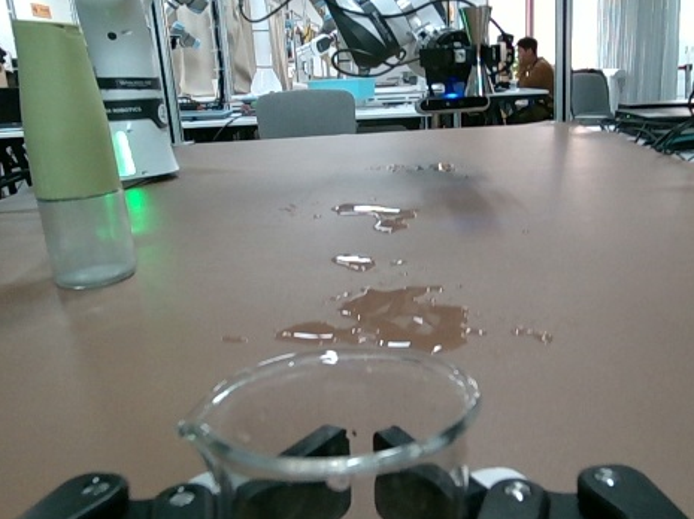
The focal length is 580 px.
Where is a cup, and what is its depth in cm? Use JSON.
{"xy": [378, 491], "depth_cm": 11.2}
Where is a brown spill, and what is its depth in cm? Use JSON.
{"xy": [391, 219], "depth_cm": 71.2}
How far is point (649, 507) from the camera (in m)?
0.093
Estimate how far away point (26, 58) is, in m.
0.478
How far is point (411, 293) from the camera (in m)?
0.477
